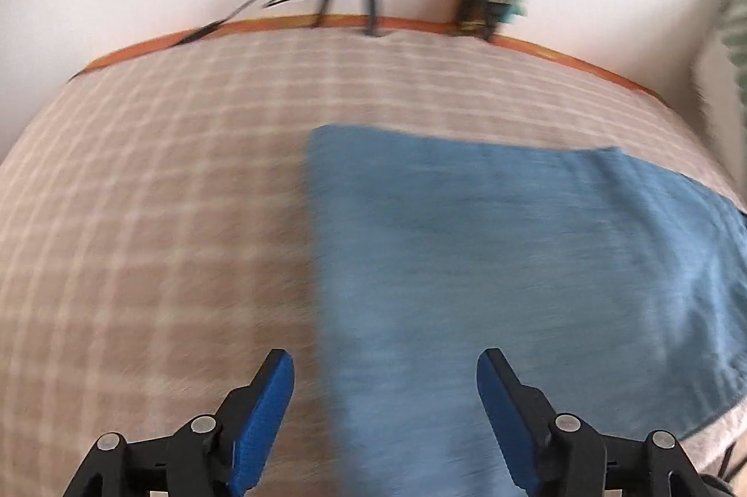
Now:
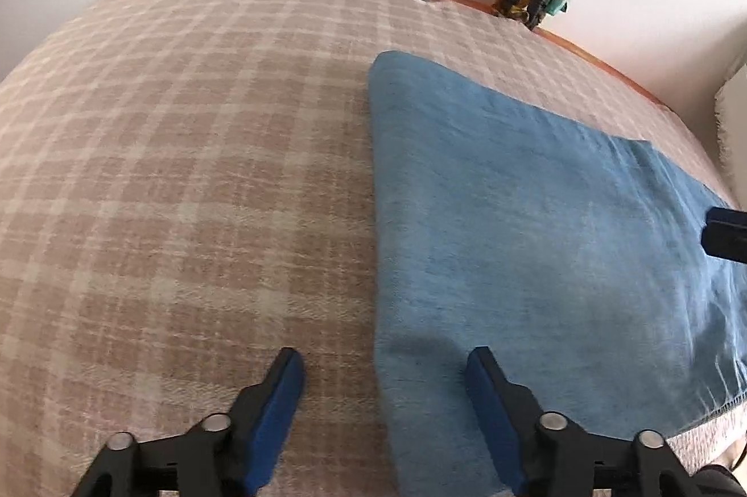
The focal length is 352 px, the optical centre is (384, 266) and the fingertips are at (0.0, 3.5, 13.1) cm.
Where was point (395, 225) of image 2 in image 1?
[328, 312]
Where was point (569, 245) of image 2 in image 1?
[513, 292]
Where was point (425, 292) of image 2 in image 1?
[358, 371]
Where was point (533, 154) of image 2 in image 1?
[474, 202]
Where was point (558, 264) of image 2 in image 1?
[501, 316]
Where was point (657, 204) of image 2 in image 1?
[623, 218]
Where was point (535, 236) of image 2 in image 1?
[472, 291]
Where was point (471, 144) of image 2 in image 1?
[404, 209]
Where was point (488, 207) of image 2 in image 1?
[420, 273]
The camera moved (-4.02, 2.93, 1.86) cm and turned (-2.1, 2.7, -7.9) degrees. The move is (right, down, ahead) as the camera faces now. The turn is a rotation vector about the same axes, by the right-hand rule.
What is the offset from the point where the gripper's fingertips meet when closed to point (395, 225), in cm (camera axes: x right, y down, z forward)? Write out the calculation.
In image 1: (328, 312)
Lens distortion: small
Without the rotation = (328, 312) rotated by (2.1, -2.7, 7.9) degrees = (306, 290)
Parallax in x = 306 − 395 = -89 px
Pixels from centre = 306 − 384 = -78 px
Depth = (focal length × move right − pixels from centre × move ahead) / parallax = (352 × (-4.02) − (-78) × 1.86) / (-89) = (-1415.04 − (-145.08)) / (-89) = -1269.96 / (-89) = 14.3 cm
Right of the camera = (x − centre x) × depth / focal length = (395 − 384) × 14.3 / 352 = 0.4 cm
Down from the camera = (y − centre y) × depth / focal length = (225 − 266) × 14.3 / 352 = -1.7 cm
Offset = (right, down, depth) − fingertips = (0.4, -1.7, 14.3) − (0.0, 3.5, 13.1) = (0.4, -5.2, 1.2) cm
Between the fingers? no
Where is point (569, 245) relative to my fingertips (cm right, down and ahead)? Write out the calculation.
In image 1: (513, 292)
Lens distortion: too large to triangulate
Depth by eye ≈ 17.6 cm
Right of the camera ≈ 10.3 cm
Down from the camera ≈ -1.2 cm
Offset = (right, down, depth) − fingertips = (10.3, -1.2, 17.6) − (0.0, 3.5, 13.1) = (10.3, -4.7, 4.5) cm
Between the fingers? no
